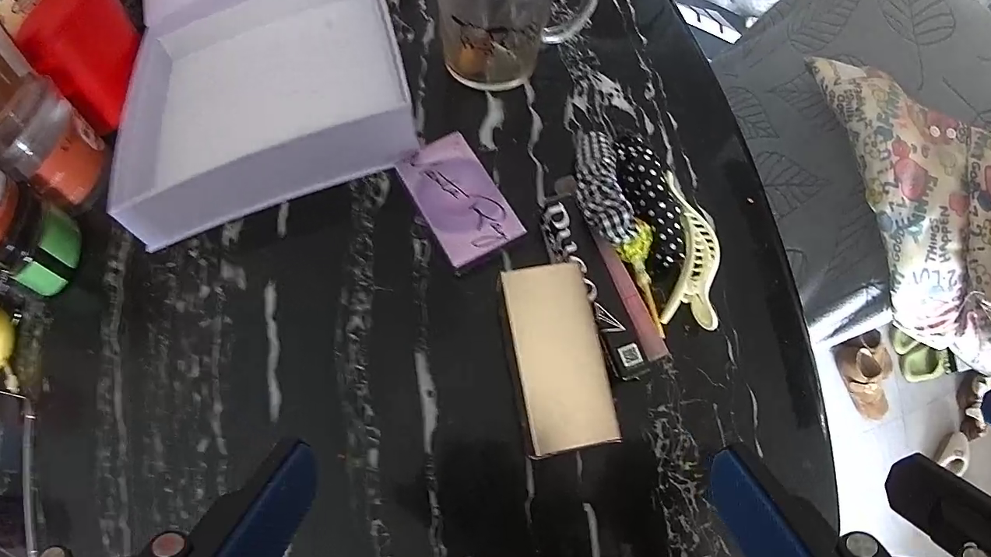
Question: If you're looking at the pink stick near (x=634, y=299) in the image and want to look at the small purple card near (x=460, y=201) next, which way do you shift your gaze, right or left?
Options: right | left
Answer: left

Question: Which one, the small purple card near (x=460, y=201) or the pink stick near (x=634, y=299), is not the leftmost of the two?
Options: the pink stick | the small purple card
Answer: the pink stick

